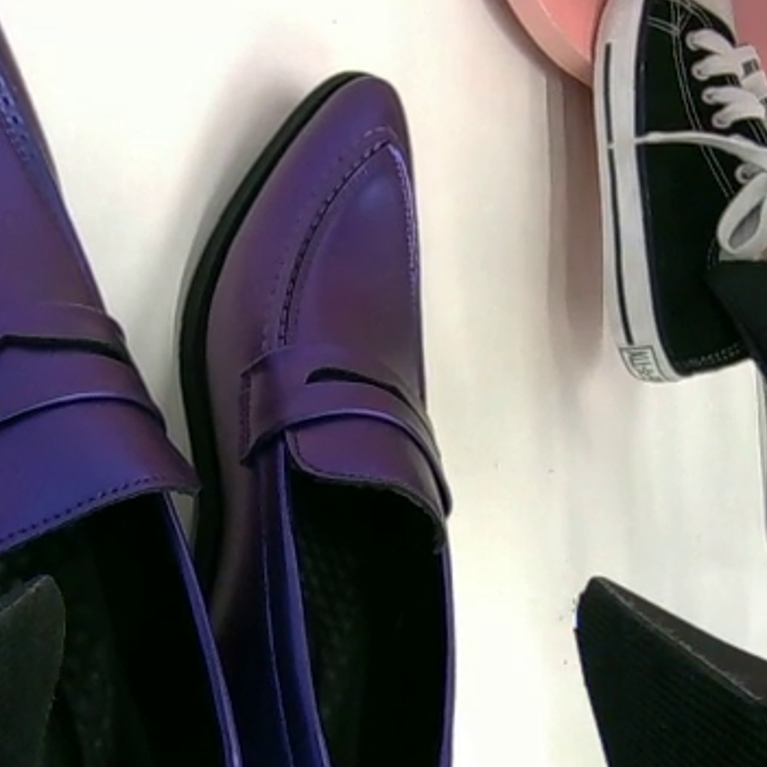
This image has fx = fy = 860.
Prompt: Sideways adjustment for the black sneaker located at column 702, row 169 (cm)? Answer in JSON. Use signs: + is left.
Response: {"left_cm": -19.3}

Prompt: How far left/right must the TCP travel to sit in line with the pink board located at column 558, row 7 (cm)? Answer in JSON. Use signs: + is left.
Response: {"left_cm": -12.2}

Prompt: Moving forward 22 cm along where it's aimed, does the hand stay short of the black sneaker located at column 702, row 169? Answer in JSON.
Response: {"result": true}

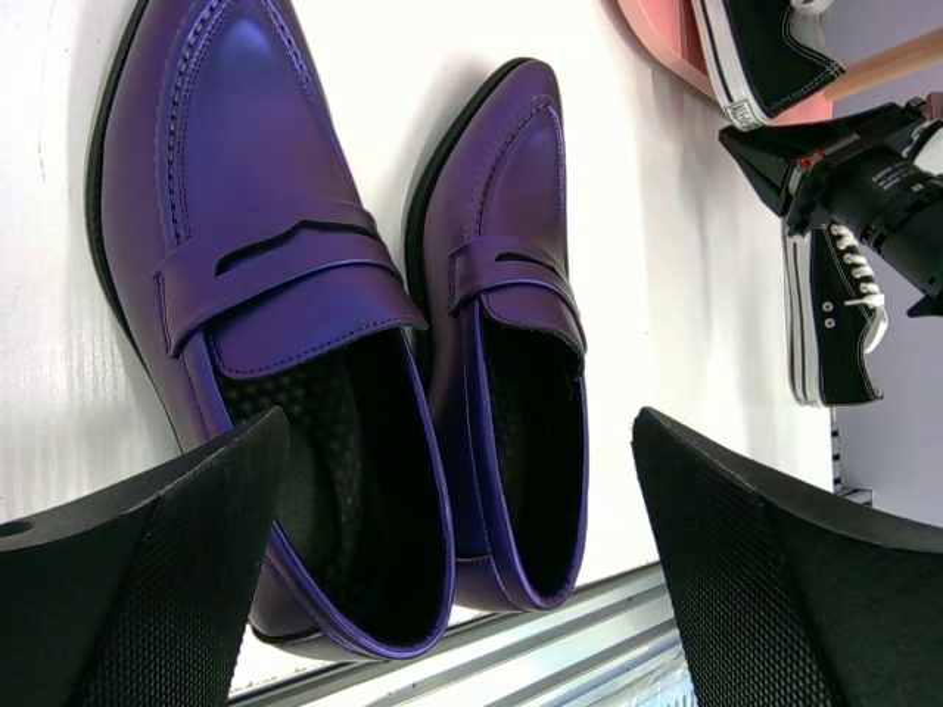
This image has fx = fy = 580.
Prompt: Sideways adjustment for the pink board located at column 663, row 25 (cm)? Answer in JSON. Use signs: + is left.
Response: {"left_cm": -15.6}

Prompt: How far left/right must the TCP travel to sit in line with the black sneaker located at column 768, row 59 (cm)? Answer in JSON. Count left as positive.
Response: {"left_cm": -23.3}

Prompt: Moving forward 90 cm along where it's aimed, does the hand stay short of the black sneaker located at column 768, row 59? Answer in JSON.
Response: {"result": false}

